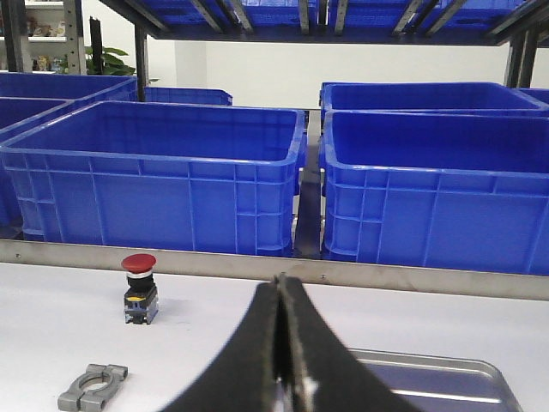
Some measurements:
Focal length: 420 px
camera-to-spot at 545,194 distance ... 52.3 cm
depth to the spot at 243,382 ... 6.9 cm
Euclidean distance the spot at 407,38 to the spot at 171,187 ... 207.5 cm
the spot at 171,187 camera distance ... 58.2 cm
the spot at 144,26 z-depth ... 221.6 cm
